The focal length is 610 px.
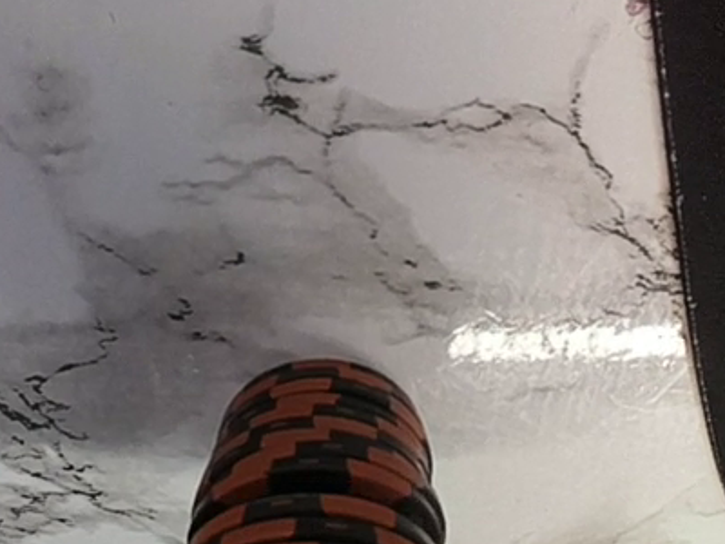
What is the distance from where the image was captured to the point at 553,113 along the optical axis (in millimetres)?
95

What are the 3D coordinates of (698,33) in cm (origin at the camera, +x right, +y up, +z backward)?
(5.8, 4.0, -8.9)

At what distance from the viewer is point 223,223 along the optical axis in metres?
0.098

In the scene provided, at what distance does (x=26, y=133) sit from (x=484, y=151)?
0.076 m

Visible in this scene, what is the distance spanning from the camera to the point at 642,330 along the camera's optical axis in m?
0.110

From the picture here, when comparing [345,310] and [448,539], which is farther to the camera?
[448,539]

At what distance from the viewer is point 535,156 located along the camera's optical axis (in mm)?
97

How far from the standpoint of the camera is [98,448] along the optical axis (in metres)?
0.112

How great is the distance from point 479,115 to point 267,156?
0.034 metres

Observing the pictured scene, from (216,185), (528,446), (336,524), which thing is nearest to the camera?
(336,524)

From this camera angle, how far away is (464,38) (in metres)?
0.090

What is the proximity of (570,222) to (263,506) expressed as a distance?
68 millimetres

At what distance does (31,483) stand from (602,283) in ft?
0.409

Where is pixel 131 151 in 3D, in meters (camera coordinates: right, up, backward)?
(-0.037, 0.020, -0.092)

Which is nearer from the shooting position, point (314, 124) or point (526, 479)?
point (314, 124)

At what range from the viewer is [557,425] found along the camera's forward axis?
0.383 ft

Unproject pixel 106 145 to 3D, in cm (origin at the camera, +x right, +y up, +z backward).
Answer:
(-4.1, 2.1, -9.2)

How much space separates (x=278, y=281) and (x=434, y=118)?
37 millimetres

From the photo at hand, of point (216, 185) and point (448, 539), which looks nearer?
point (216, 185)

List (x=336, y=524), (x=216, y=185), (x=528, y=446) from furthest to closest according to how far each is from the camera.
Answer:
(x=528, y=446), (x=216, y=185), (x=336, y=524)

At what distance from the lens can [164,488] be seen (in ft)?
0.383

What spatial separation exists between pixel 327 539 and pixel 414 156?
2.30 inches

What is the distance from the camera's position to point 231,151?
0.307ft
